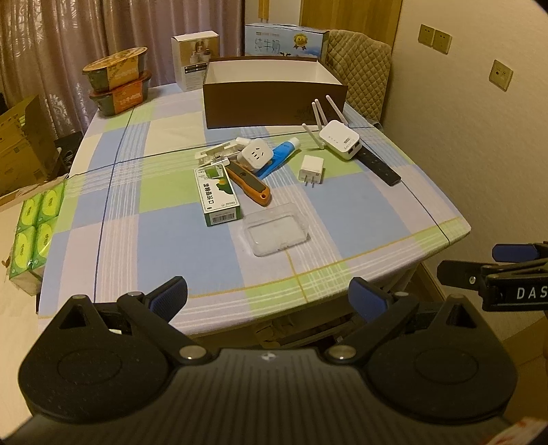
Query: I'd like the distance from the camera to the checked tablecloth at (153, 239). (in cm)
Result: approximately 37.1 centimetres
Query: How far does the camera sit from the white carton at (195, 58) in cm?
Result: approximately 69.9 centimetres
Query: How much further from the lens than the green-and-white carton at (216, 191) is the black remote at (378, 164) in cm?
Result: approximately 11.1 centimetres
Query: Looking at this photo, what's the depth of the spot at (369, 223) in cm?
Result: approximately 41.9 centimetres
